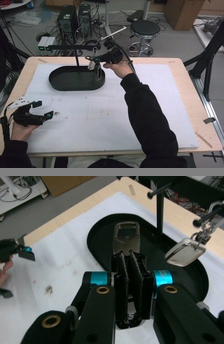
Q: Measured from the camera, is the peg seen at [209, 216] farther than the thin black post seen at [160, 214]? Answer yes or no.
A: no
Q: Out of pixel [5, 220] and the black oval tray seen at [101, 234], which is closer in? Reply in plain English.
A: The black oval tray seen at [101, 234] sits closer.
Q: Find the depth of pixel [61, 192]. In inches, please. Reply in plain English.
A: Pixel [61, 192] sits about 66.5 inches away.
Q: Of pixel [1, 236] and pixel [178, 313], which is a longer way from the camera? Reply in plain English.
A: Pixel [1, 236] is further away.
